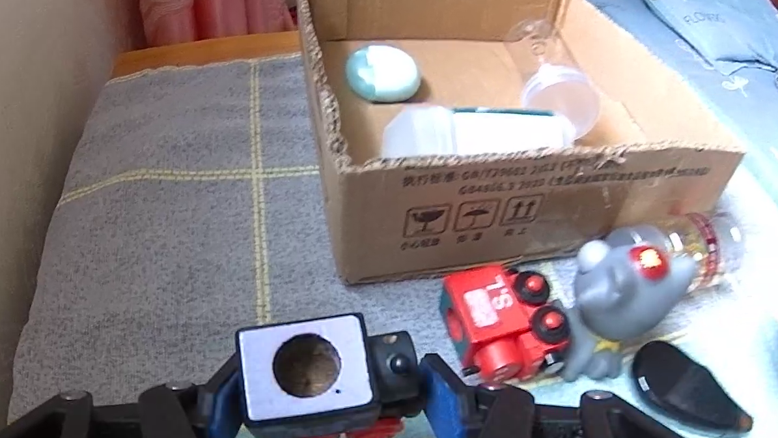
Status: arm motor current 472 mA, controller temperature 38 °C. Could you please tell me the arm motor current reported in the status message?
It is 472 mA.

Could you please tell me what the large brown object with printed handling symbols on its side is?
It is an open cardboard box.

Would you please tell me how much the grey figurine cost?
I'm sorry, but its price can't be told from the photo.

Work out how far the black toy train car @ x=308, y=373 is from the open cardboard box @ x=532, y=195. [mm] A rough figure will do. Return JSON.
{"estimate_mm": 143}

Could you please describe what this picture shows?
A gripper holds a dark toy block with a pale top and a round hole, above a grey cloth where an open container with several items inside stands near a red wheeled toy, a grey figurine and other small objects.

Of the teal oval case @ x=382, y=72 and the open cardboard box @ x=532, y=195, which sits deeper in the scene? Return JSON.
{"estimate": "teal oval case"}

